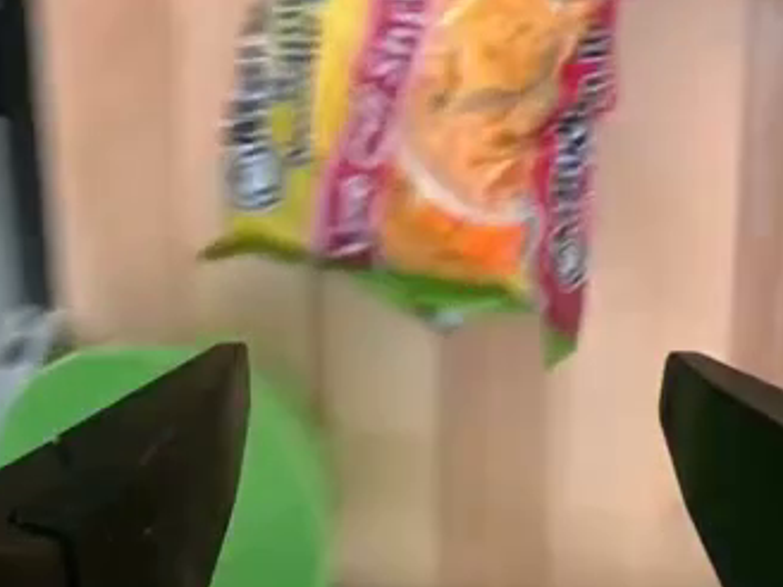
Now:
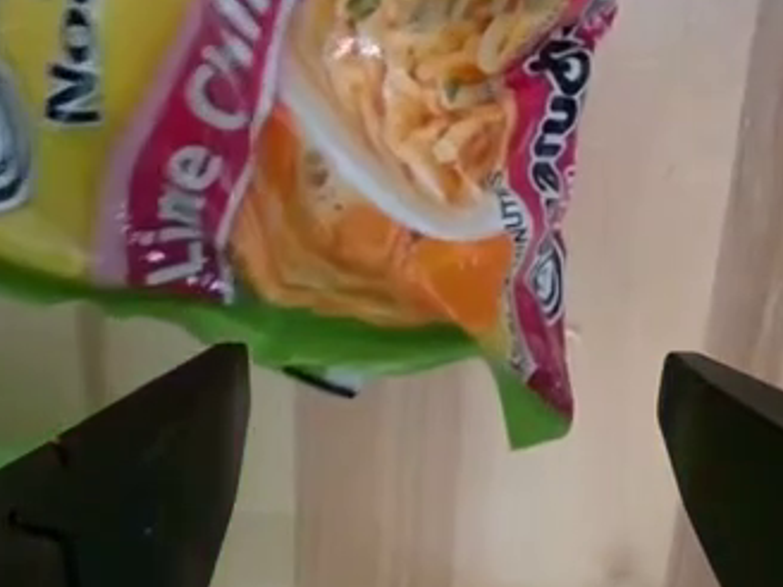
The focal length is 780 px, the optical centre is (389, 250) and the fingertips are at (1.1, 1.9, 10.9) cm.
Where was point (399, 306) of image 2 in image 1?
[461, 265]
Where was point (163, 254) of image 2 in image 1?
[344, 237]
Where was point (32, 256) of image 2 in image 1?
[281, 239]
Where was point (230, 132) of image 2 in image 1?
[373, 168]
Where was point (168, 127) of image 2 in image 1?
[343, 168]
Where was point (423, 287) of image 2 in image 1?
[472, 253]
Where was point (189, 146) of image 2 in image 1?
[350, 173]
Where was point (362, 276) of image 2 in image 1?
[439, 247]
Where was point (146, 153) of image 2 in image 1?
[334, 182]
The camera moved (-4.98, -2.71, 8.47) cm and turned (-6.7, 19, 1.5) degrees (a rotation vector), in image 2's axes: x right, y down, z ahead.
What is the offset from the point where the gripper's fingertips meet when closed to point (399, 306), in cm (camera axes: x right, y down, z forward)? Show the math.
In image 1: (461, 265)
Lens distortion: small
Without the rotation = (461, 265) rotated by (6.7, -19, -1.5) degrees = (197, 173)
Parallax in x = 197 − 399 = -202 px
Pixels from centre = 197 − 389 = -192 px
Depth = (focal length × move right − pixels from centre × move ahead) ÷ parallax = (780 × (-4.98) − (-192) × 8.47) ÷ (-202) = (-3884.4 − (-1626.24)) ÷ (-202) = -2258.16 ÷ (-202) = 11.2 cm
Right of the camera = (x − centre x) × depth ÷ focal length = (399 − 389) × 11.2 ÷ 780 = 0.1 cm
Down from the camera = (y − centre y) × depth ÷ focal length = (306 − 250) × 11.2 ÷ 780 = 0.8 cm
Offset = (right, down, depth) − fingertips = (0.1, 0.8, 11.2) − (1.1, 1.9, 10.9) = (-1.0, -1.1, 0.3) cm
Between the fingers? maybe
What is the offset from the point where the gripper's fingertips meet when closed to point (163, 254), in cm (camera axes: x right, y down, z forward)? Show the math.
In image 1: (344, 237)
Lens distortion: small
Without the rotation = (344, 237) rotated by (6.7, -19, -1.5) degrees = (65, 144)
Parallax in y = 144 − 254 = -110 px
Pixels from centre = 144 − 250 = -106 px
Depth = (focal length × move down − pixels from centre × move ahead) ÷ parallax = (780 × (-2.71) − (-106) × 8.47) ÷ (-110) = (-2113.8 − (-897.82)) ÷ (-110) = -1215.98 ÷ (-110) = 11.1 cm
Right of the camera = (x − centre x) × depth ÷ focal length = (163 − 389) × 11.1 ÷ 780 = -3.2 cm
Down from the camera = (y − centre y) × depth ÷ focal length = (254 − 250) × 11.1 ÷ 780 = 0.1 cm
Offset = (right, down, depth) − fingertips = (-3.2, 0.1, 11.1) − (1.1, 1.9, 10.9) = (-4.3, -1.8, 0.2) cm
Between the fingers? maybe
